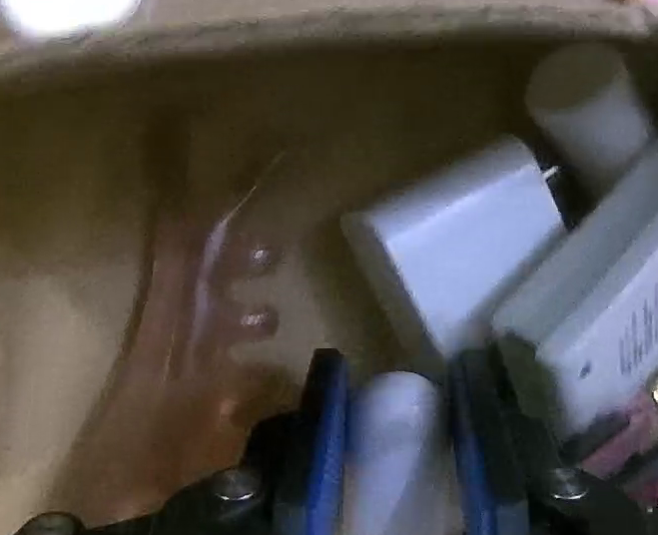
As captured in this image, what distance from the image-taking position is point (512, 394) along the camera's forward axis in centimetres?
12.1

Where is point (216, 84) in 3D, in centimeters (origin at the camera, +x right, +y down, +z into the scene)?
(-2.6, -4.1, 13.3)

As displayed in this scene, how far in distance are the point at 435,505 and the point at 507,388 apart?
28 mm

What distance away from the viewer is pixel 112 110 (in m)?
0.130

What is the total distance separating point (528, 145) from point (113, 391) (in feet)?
0.373

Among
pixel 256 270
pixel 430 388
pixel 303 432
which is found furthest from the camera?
pixel 256 270

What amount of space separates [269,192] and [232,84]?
0.026 metres

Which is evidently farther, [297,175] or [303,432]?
[297,175]

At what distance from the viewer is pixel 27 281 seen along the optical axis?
5.04 inches

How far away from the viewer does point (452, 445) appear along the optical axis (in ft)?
0.367

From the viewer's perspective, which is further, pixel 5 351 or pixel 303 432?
pixel 5 351

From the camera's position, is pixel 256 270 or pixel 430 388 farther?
pixel 256 270

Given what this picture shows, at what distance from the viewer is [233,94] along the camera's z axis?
13.4 cm

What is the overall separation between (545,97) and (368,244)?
5.4 centimetres

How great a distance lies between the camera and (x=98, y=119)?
12.9cm

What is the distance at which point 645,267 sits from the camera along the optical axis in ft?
0.379

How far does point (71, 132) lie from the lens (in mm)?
128

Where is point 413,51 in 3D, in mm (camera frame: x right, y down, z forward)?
(20, -52, 140)

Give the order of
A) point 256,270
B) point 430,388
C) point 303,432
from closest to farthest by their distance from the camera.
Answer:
point 303,432, point 430,388, point 256,270

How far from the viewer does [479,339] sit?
0.125 m

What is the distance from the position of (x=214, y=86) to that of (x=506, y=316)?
0.081 meters

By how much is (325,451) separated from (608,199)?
0.280 ft

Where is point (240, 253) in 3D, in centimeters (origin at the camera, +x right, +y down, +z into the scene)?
(-2.0, -0.3, 13.6)
